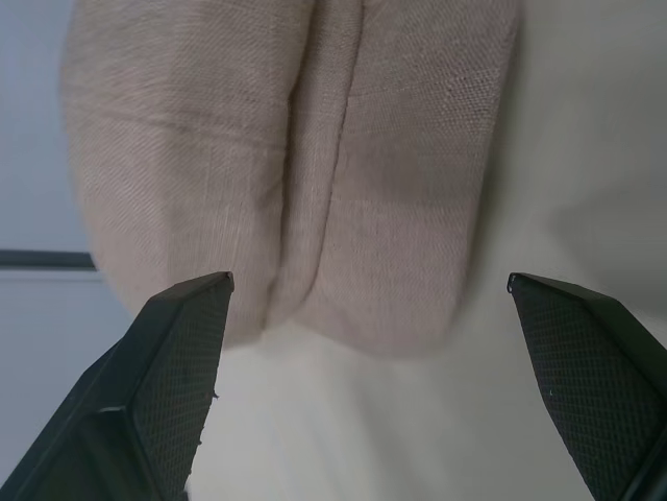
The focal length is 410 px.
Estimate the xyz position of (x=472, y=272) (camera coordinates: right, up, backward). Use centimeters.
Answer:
(4.4, -0.7, -13.1)

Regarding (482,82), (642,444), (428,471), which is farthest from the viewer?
(428,471)

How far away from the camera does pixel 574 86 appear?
0.367 ft

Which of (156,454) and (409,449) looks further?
(409,449)

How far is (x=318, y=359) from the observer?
0.218m

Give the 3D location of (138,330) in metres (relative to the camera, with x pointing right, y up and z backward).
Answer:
(-0.033, -0.013, -0.069)

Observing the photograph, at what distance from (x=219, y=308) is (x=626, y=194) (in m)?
0.106

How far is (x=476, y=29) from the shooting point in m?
0.108

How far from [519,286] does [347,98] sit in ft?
0.244

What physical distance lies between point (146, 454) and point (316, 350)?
162mm

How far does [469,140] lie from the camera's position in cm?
11.6

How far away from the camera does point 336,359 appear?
0.204 meters

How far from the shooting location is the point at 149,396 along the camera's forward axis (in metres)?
0.061

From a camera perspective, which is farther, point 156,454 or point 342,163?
point 342,163

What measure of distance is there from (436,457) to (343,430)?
0.203 feet

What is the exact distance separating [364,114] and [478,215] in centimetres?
4.7

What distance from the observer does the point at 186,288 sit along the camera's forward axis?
0.281ft

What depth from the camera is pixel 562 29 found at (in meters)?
0.112

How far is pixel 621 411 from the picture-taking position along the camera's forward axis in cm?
6.6

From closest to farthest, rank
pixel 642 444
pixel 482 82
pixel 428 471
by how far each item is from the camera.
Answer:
pixel 642 444 → pixel 482 82 → pixel 428 471

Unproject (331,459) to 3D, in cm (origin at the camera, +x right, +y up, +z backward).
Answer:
(-0.1, -10.6, -20.8)

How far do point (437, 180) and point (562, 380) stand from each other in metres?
0.064

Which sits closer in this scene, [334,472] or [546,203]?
[546,203]
